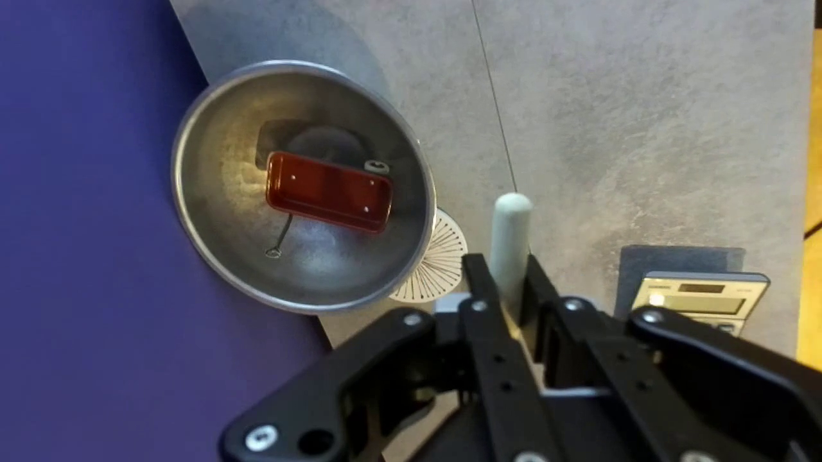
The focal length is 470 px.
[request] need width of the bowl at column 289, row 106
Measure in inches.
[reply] 7.6 in.
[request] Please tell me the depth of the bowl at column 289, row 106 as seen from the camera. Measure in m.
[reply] 0.373 m.
